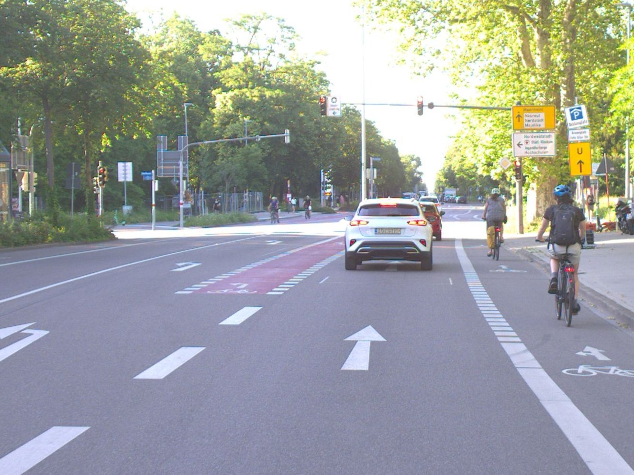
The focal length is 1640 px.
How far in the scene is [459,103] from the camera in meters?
69.6

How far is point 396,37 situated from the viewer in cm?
7178

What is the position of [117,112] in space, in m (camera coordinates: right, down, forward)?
(-7.36, -4.60, 60.94)

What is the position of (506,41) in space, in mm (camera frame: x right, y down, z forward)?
(8740, -8982, 75146)

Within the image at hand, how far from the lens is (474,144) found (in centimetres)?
7311

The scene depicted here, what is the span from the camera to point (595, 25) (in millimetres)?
72306

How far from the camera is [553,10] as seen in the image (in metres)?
72.6

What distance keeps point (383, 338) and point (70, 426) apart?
24.3 feet

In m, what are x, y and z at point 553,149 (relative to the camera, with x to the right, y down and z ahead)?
(9.98, -3.68, 68.98)

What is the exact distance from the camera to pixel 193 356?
52.9 feet

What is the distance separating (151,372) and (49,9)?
31632 mm

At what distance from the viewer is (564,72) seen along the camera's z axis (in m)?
70.2

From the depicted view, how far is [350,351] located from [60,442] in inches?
262

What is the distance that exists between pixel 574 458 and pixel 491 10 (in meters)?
56.4

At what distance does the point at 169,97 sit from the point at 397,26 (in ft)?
34.5

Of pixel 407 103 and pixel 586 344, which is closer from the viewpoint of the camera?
pixel 586 344

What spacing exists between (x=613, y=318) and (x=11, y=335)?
818 centimetres

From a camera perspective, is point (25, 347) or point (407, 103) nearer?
point (25, 347)

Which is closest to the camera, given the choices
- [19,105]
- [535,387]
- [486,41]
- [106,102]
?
[535,387]

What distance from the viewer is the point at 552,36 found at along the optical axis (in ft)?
238

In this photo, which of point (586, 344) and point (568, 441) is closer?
point (568, 441)

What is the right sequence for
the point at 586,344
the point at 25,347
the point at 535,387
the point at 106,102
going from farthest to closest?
the point at 106,102 → the point at 586,344 → the point at 25,347 → the point at 535,387

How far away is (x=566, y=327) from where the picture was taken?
1993 centimetres
